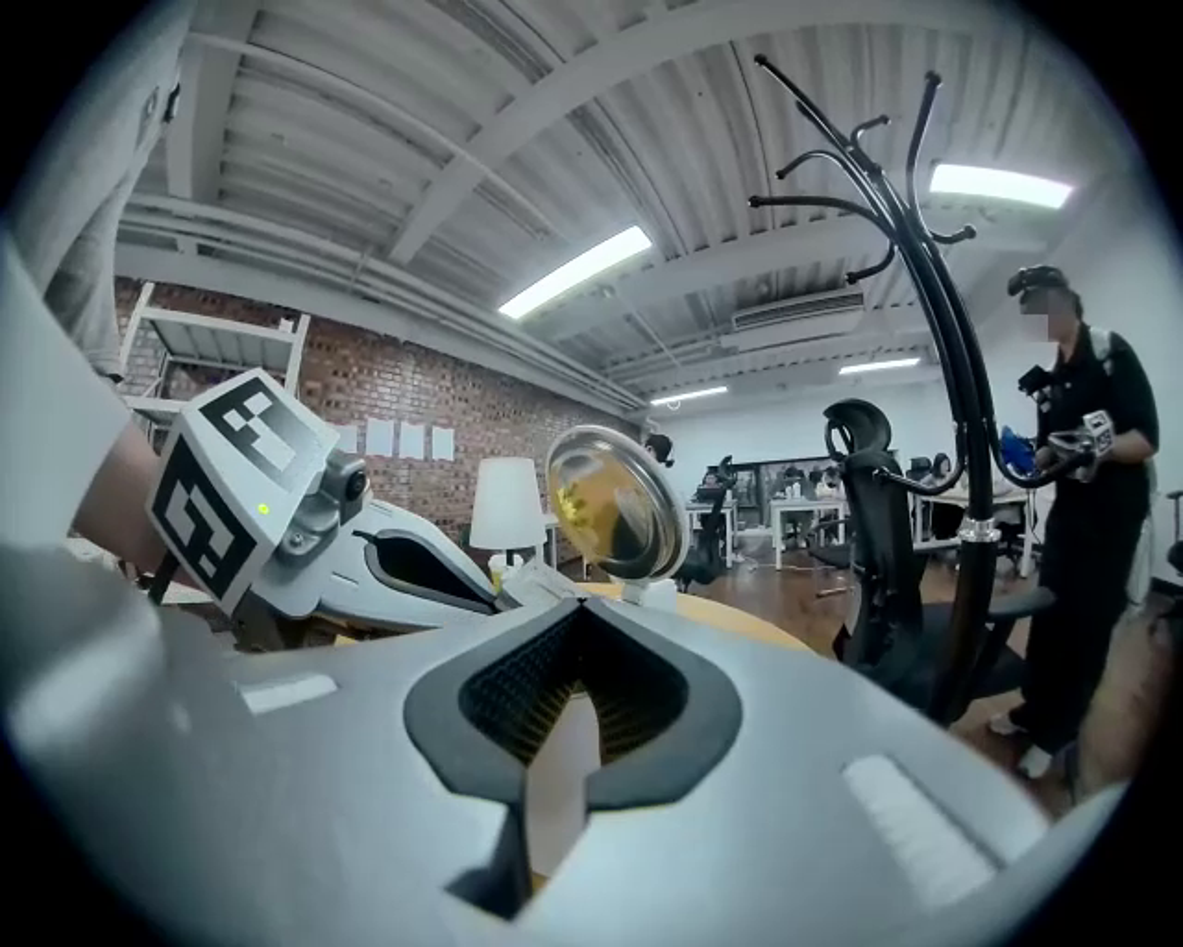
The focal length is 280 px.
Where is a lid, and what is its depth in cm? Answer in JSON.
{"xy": [610, 498], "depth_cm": 18.1}
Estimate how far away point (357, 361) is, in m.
1.72
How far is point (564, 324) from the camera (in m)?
2.71
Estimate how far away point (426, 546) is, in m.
0.16
